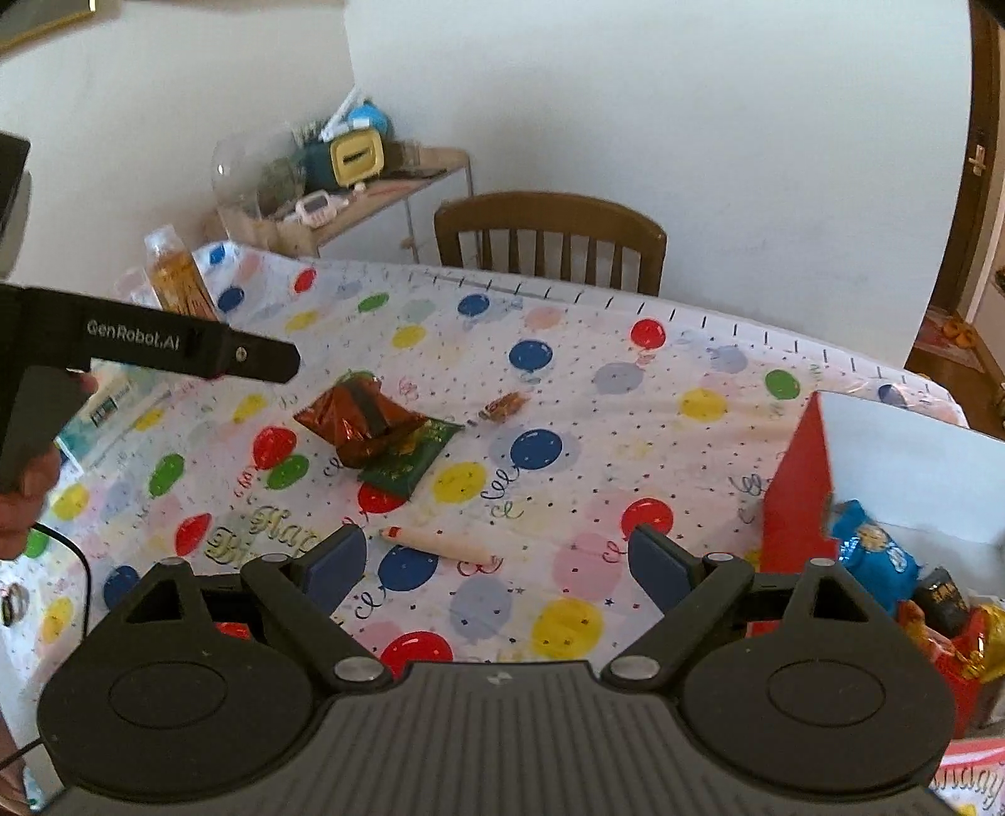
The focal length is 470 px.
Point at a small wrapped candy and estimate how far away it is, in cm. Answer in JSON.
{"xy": [505, 404], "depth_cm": 39.3}
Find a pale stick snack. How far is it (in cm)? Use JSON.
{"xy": [440, 540], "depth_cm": 30.7}
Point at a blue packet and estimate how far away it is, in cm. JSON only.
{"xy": [875, 552], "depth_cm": 22.0}
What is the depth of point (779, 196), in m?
0.837
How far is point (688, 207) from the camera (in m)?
0.959
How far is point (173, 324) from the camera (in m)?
0.121
